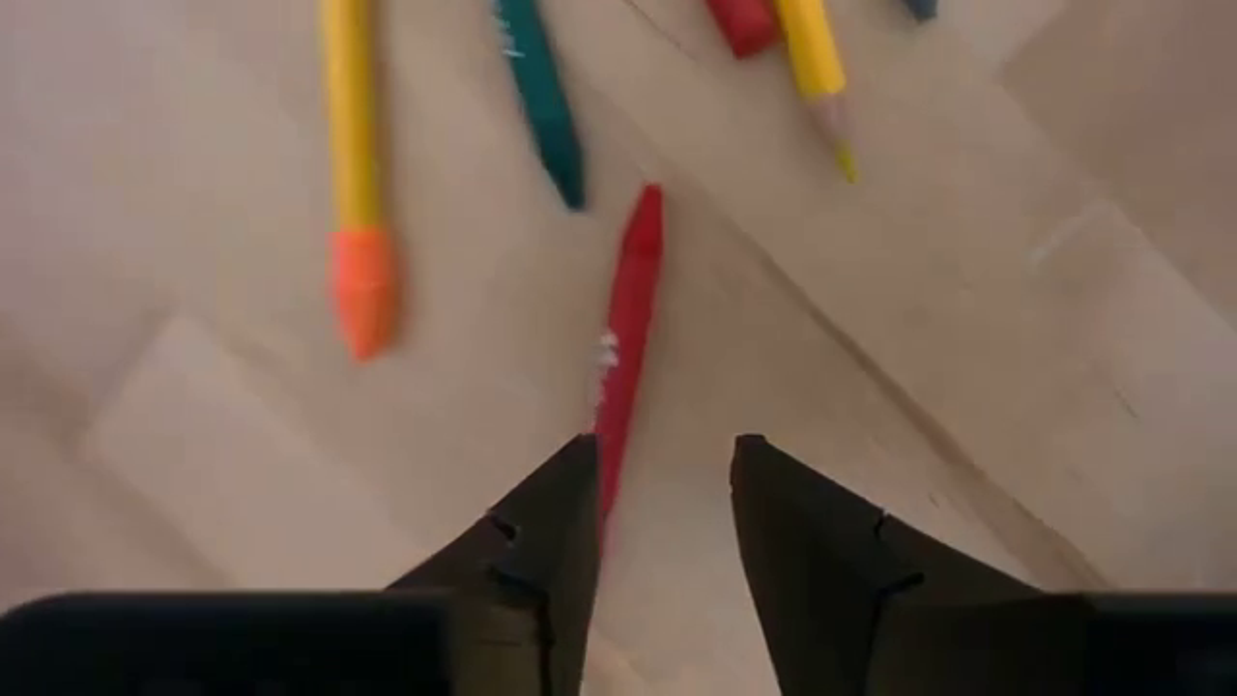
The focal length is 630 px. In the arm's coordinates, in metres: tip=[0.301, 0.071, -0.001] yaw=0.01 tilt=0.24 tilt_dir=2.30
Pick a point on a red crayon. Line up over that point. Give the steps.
Red crayon: at (632, 290)
Going straight down, the gripper lands at: (679, 440)
Gap right in the picture ~ -0.009 m
Gap up in the picture ~ 0.029 m
Picture right, in the arm's axes = (cos(yaw), sin(yaw)) = (cos(0.01), sin(0.01)) = (1.000, 0.010)
Picture up, in the arm's axes = (-sin(yaw), cos(yaw)) = (-0.010, 1.000)
Move = gap right * picture right + gap up * picture up = -0.009 * (1.000, 0.010) + 0.029 * (-0.010, 1.000) = (-0.009, 0.029) m
Goal = tip + move = (0.301, 0.071) + (-0.009, 0.029) = (0.292, 0.100) m
Length of the move = sqrt((-0.009)**2 + 0.029**2) = 0.030 m
Lined up before moving (within 0.02 m)? 0.030 >= 0.02, so no
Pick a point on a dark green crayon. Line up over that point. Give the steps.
Dark green crayon: at (526, 45)
Going straight down, the gripper lands at: (679, 440)
Gap right in the picture ~ -0.026 m
Gap up in the picture ~ 0.069 m
Picture right, in the arm's axes = (cos(yaw), sin(yaw)) = (cos(0.01), sin(0.01)) = (1.000, 0.010)
Picture up, in the arm's axes = (-sin(yaw), cos(yaw)) = (-0.010, 1.000)
Move = gap right * picture right + gap up * picture up = -0.026 * (1.000, 0.010) + 0.069 * (-0.010, 1.000) = (-0.027, 0.069) m
Goal = tip + move = (0.301, 0.071) + (-0.027, 0.069) = (0.274, 0.140) m
Length of the move = sqrt((-0.027)**2 + 0.069**2) = 0.074 m
Lined up before moving (within 0.02 m)? 0.074 >= 0.02, so no
